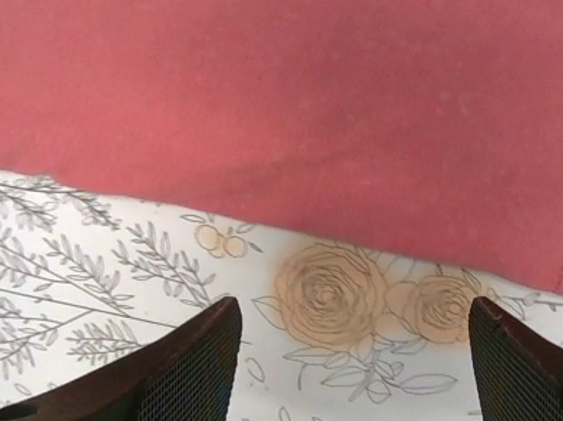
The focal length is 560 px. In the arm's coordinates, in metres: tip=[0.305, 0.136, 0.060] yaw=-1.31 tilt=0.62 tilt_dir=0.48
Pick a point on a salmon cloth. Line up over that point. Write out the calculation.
Salmon cloth: at (441, 75)
Where the gripper would land: (376, 256)
Offset right in the picture ≈ 0.020 m
Offset up in the picture ≈ 0.061 m
Picture right, in the arm's axes = (cos(yaw), sin(yaw)) = (cos(-1.31), sin(-1.31)) = (0.258, -0.966)
Picture up, in the arm's axes = (-sin(yaw), cos(yaw)) = (0.966, 0.258)
Move = offset right · picture right + offset up · picture up = 0.020 · (0.258, -0.966) + 0.061 · (0.966, 0.258) = (0.064, -0.004) m
Target = tip + move = (0.305, 0.136) + (0.064, -0.004) = (0.369, 0.132) m
Length of the move = √(0.064² + (-0.004)²) = 0.064 m
Lined up before moving (within 0.02 m)? 0.064 ≥ 0.02, so no
